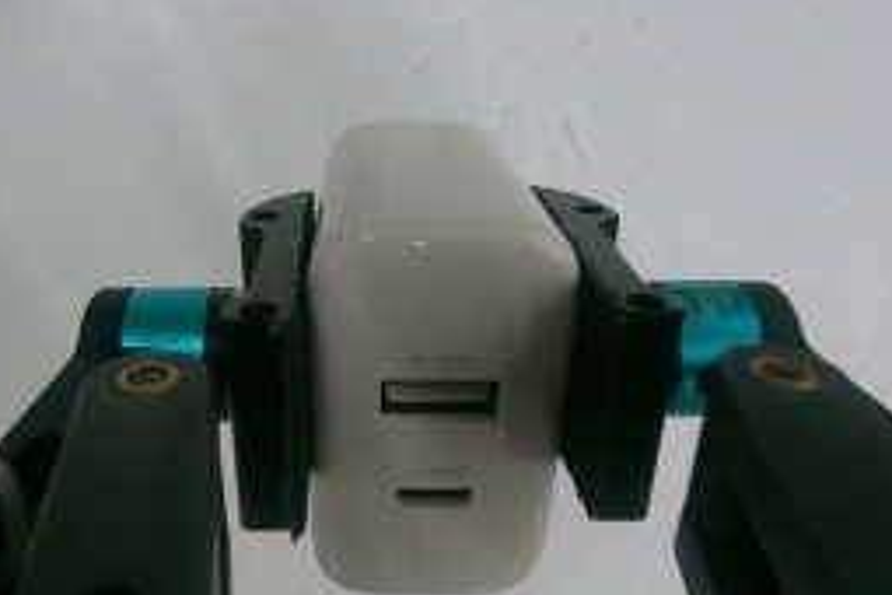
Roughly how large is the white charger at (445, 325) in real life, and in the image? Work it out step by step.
Physical size ~ 6.9 cm
Endpoints: (441, 594), (448, 125)
Apparent size = sqrt((448 - 441)**2 + (594 - 125)**2) = 469 px
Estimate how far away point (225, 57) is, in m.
0.21
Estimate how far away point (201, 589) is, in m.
0.05
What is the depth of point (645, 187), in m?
0.23
